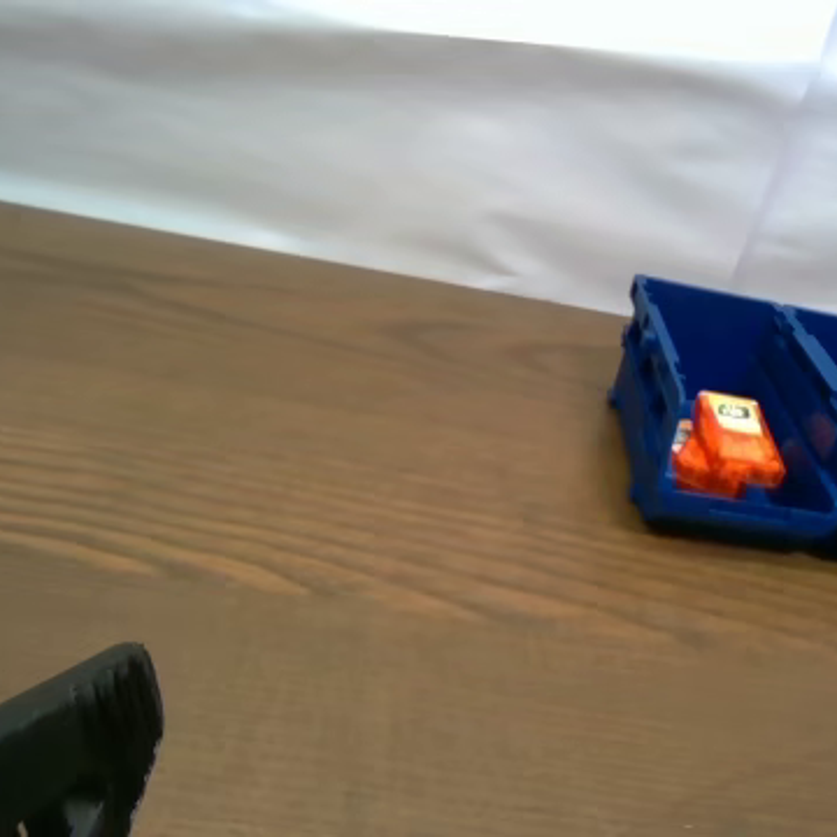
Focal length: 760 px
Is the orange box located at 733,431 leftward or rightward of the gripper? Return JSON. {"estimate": "right"}
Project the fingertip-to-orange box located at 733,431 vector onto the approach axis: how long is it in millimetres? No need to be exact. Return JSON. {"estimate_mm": 304}
